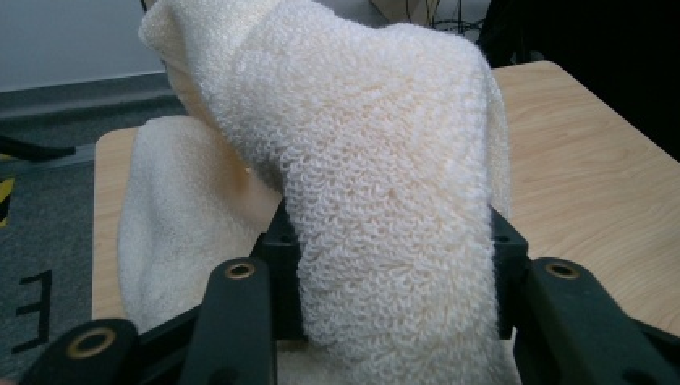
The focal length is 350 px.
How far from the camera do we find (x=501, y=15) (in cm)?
139.7

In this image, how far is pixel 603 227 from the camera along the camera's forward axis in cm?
44.6

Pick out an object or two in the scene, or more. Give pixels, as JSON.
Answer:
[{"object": "thick cream terry towel", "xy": [386, 160]}]

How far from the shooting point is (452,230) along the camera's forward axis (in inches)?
2.40

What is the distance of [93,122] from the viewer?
126.5 cm

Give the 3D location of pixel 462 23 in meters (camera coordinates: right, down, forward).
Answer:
(0.644, -0.890, 1.835)

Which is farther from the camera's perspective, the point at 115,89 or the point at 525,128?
the point at 115,89

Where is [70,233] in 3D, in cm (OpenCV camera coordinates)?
(-78.1, 12.0, 101.5)

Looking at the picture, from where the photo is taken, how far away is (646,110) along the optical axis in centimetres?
101.3

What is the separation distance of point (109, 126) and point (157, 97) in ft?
0.69

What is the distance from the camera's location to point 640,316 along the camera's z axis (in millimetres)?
377

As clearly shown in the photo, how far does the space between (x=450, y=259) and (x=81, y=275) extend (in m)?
1.16

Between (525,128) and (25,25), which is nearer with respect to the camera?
(525,128)

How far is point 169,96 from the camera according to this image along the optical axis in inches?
54.34

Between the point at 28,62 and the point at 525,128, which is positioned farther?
the point at 28,62

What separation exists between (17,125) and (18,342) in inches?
31.36

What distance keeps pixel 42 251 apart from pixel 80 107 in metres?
0.60

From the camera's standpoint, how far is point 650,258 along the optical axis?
0.42 m
